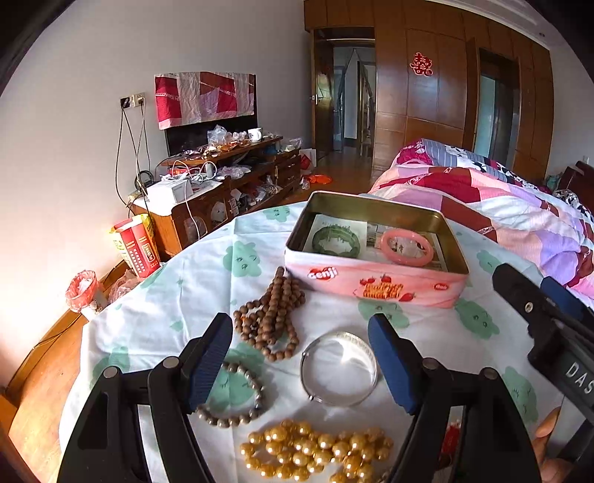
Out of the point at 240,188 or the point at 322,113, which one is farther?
the point at 322,113

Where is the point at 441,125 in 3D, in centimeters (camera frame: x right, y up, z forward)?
(171.5, 157.1, 200.5)

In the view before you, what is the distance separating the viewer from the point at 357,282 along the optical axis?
218 mm

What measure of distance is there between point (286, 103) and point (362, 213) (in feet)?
7.869

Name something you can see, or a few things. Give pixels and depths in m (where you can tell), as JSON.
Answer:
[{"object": "grey bead bracelet", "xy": [232, 396]}, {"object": "pink tin", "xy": [375, 288], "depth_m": 0.218}, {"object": "brown wooden bead string", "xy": [273, 316]}, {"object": "cloth-covered round table", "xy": [193, 294], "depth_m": 0.226}, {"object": "cluttered wooden TV cabinet", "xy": [223, 190], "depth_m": 1.213}, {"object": "pink bangle", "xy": [407, 247]}]

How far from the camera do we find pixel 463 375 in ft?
0.203

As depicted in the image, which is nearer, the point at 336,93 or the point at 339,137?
the point at 336,93

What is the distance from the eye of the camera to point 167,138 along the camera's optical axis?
104.1 cm

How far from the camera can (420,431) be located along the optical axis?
42 mm

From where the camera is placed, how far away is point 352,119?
11.445 feet

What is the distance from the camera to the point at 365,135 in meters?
3.428

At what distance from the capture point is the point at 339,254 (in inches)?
11.03

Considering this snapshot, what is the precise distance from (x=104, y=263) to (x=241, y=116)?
140.8 cm

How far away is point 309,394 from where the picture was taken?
146 millimetres

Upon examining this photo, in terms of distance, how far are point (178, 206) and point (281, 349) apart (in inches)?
39.10

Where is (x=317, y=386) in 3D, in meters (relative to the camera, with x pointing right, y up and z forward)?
(0.014, -0.099, 0.155)

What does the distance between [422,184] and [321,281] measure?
28.42 inches

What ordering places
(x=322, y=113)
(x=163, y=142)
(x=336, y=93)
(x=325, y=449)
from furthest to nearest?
1. (x=336, y=93)
2. (x=322, y=113)
3. (x=163, y=142)
4. (x=325, y=449)
